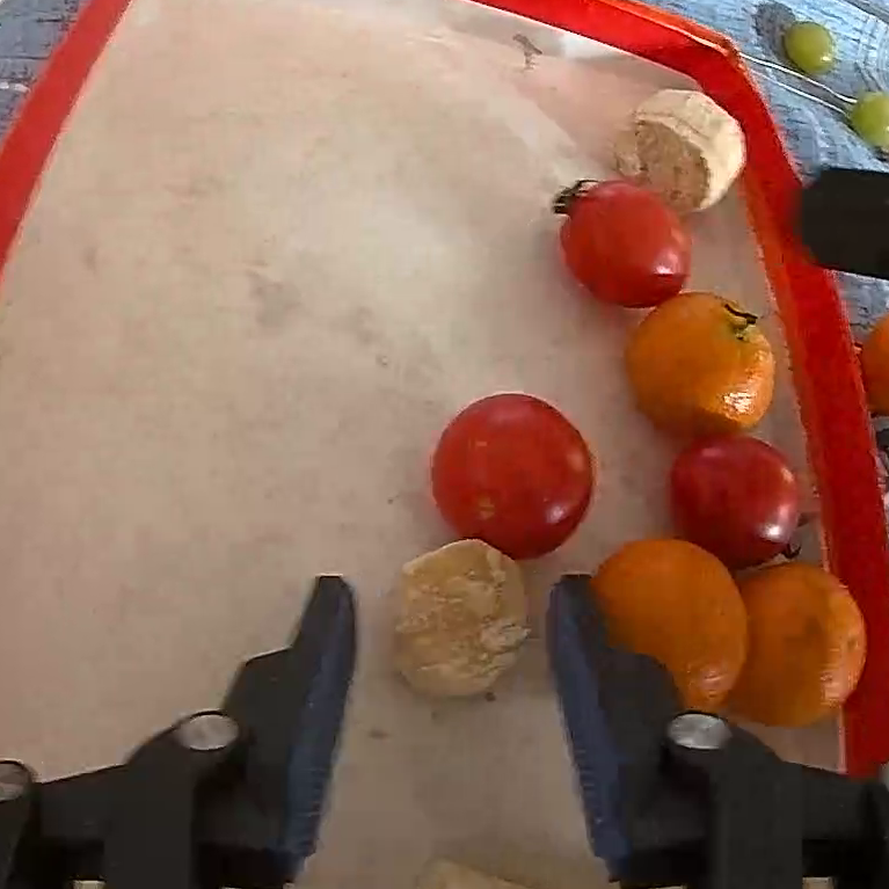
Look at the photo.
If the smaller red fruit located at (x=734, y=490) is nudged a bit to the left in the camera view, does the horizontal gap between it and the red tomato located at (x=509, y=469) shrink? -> Yes.
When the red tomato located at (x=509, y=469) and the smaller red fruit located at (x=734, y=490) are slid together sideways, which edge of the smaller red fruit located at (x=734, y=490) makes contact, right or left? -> Left.
